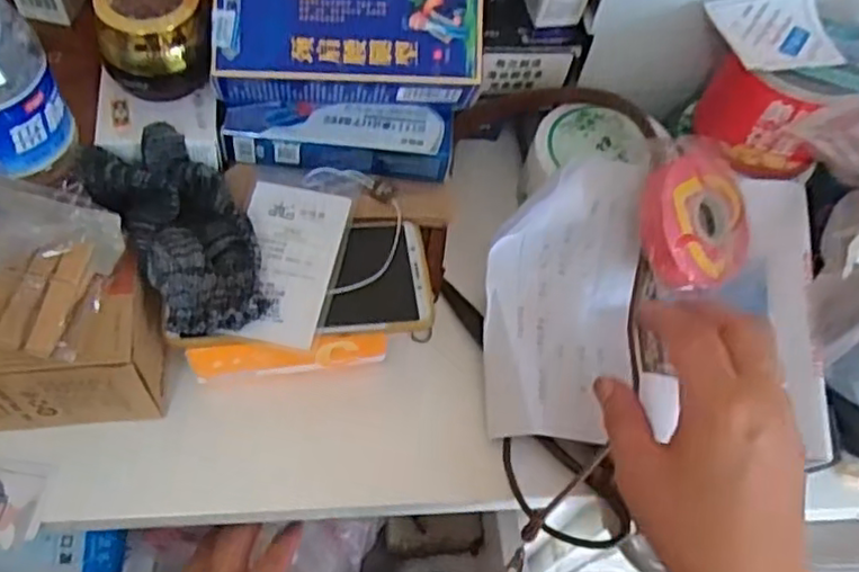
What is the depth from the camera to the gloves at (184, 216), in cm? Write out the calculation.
Edges: (145, 128), (260, 318)
Actual size across the view ≈ 12.6 cm
Size in the image = √((260 - 145)² + (318 - 128)²) = 222 px
Focal length ≈ 720 px
Depth = focal length · actual size / size in the image = 720 · 12.6 / 222 = 40.9 cm
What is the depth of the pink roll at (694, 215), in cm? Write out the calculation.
Edges: (691, 138), (691, 291)
Actual size across the view ≈ 9.3 cm
Size in the image = 291 - 138 = 153 px
Depth = focal length · actual size / size in the image = 720 · 9.3 / 153 = 43.8 cm
